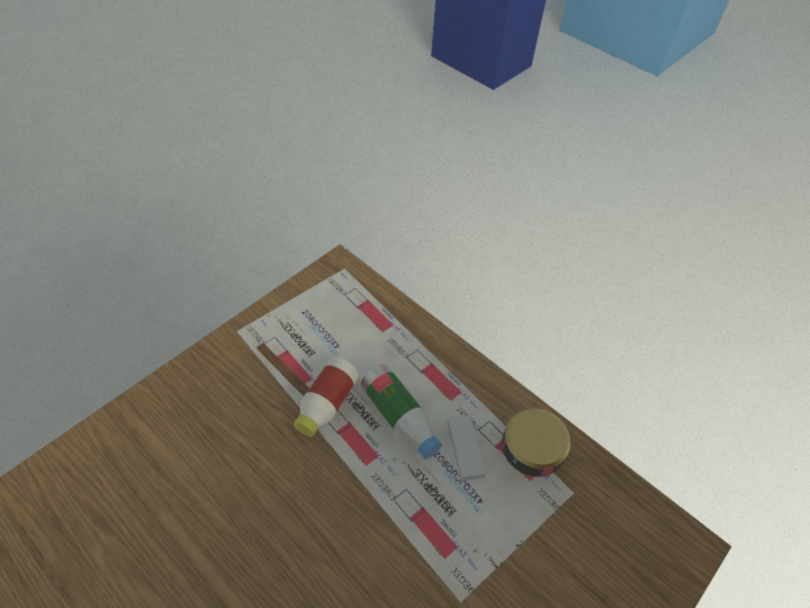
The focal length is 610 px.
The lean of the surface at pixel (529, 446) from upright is 90 deg.
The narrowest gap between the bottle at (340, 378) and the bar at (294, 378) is 9 mm.
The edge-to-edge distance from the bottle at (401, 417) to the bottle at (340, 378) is 8 mm.
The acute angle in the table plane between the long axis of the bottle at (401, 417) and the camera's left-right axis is 55 deg.
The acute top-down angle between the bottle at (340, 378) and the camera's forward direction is 23 deg.
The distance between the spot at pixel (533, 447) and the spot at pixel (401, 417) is 174 mm.
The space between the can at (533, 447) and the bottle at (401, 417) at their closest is 82 mm.
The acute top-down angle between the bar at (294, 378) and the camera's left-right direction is 45 deg.
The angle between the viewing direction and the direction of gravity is 38 deg.
